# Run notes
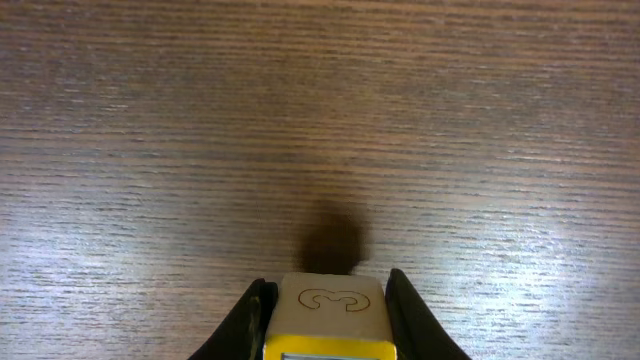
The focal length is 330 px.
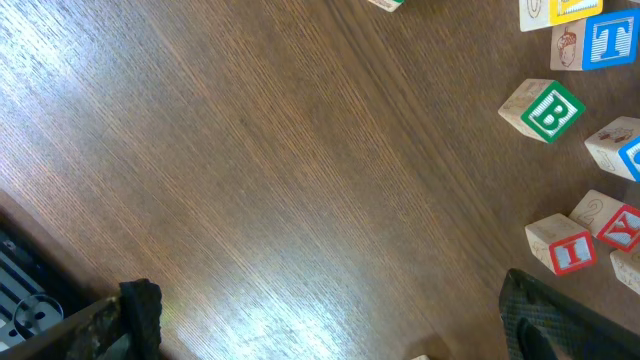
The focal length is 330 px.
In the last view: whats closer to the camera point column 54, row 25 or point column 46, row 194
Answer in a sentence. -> Of point column 54, row 25 and point column 46, row 194, the lower depth value goes to point column 54, row 25.
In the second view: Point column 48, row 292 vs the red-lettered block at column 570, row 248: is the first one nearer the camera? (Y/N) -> N
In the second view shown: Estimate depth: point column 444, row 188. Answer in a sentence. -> The camera sees point column 444, row 188 at a depth of 26.1 cm.
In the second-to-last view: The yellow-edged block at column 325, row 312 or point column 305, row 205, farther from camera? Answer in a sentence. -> Checking the yellow-edged block at column 325, row 312 against point column 305, row 205, the farther from the camera turns out to be point column 305, row 205.
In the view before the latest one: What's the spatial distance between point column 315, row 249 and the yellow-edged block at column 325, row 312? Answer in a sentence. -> Measured in 3D, the distance from point column 315, row 249 to the yellow-edged block at column 325, row 312 is 3.0 cm.
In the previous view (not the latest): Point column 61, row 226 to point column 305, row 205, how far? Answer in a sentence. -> The segment joining point column 61, row 226 and point column 305, row 205 has a length of 8.1 cm.
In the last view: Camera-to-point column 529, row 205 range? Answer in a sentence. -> Point column 529, row 205 is at a depth of 26.3 cm.
